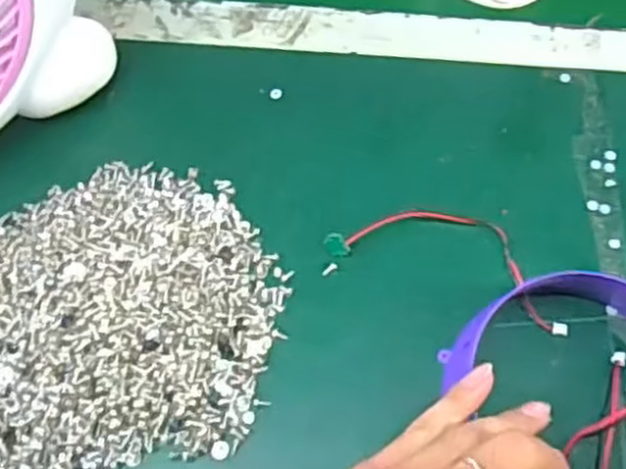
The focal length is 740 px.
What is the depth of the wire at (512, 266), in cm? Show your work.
Edges: (326, 239), (568, 328)
Real size ≈ 14.6 cm
Apparent size = √((568 − 326)² + (328 − 239)²) = 258 px
Depth = focal length × real size ÷ apparent size = 740 × 14.6 ÷ 258 = 41.9 cm
